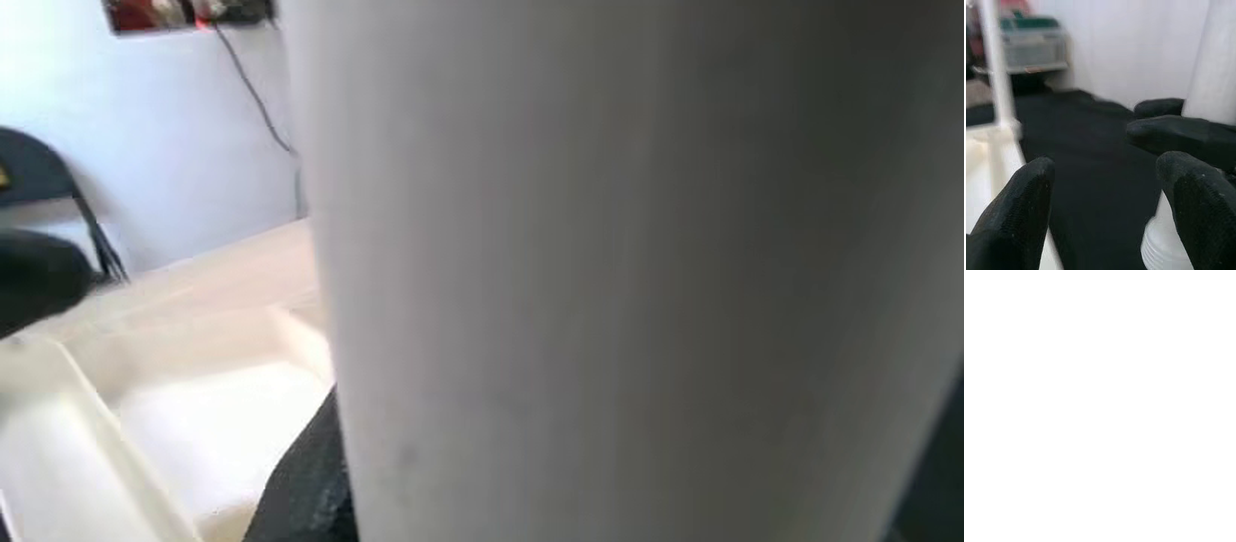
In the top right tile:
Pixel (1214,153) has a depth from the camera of 14.7 cm.
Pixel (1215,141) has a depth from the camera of 14.5 cm.
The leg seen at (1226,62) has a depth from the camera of 15.1 cm.
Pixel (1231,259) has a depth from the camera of 6.1 cm.
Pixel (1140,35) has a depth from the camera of 68.8 cm.
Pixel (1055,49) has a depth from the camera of 102.9 cm.
